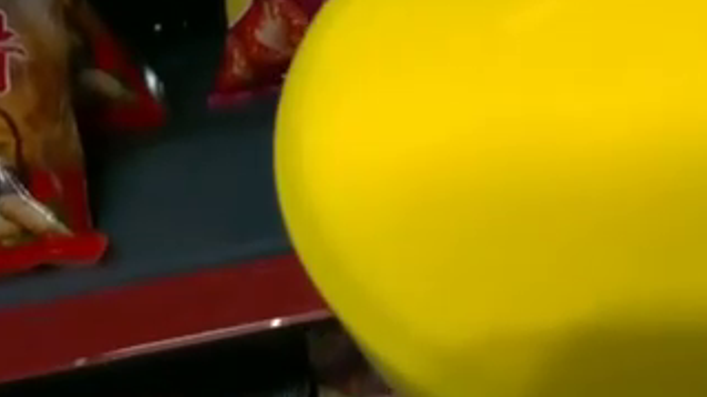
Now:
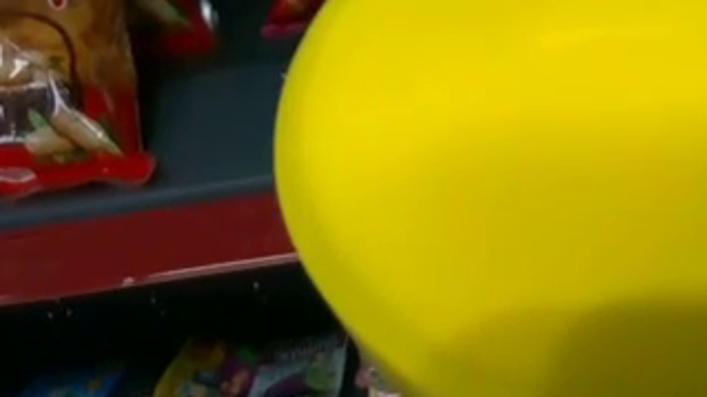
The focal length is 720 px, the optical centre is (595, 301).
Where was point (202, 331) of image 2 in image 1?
[157, 393]
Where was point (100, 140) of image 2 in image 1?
[49, 222]
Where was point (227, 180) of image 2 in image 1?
[182, 255]
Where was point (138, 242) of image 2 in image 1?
[91, 322]
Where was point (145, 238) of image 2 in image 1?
[98, 317]
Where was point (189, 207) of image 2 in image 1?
[142, 284]
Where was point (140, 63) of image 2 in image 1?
[86, 137]
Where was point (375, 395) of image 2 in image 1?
out of view
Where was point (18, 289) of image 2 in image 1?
out of view
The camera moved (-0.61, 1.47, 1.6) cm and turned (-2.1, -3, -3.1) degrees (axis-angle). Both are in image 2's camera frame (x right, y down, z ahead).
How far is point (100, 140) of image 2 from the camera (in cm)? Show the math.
Match in image 1: (49, 222)
Lens distortion: too large to triangulate
Depth ≈ 39.1 cm
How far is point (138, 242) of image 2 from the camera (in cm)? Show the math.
Match in image 1: (91, 322)
Lens distortion: small
With the camera's turn undone = (91, 322) rotated by (2.1, 3, 3.1) degrees = (145, 270)
Shift in y = 270 - 242 = 28 px
Pixels from centre = 270 - 301 = -31 px
Depth = (focal length · move down - pixels from centre · move ahead) / shift = (720 · 1.47 - (-31) · 1.6) / 28 = (1058.4 - (-49.6)) / 28 = 1108 / 28 = 39.6 cm
